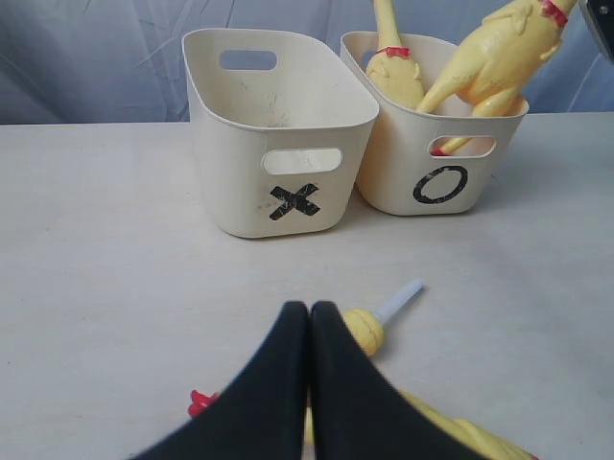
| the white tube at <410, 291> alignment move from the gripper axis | 4.0 inches right, 6.8 inches down |
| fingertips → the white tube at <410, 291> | 14.6 inches |
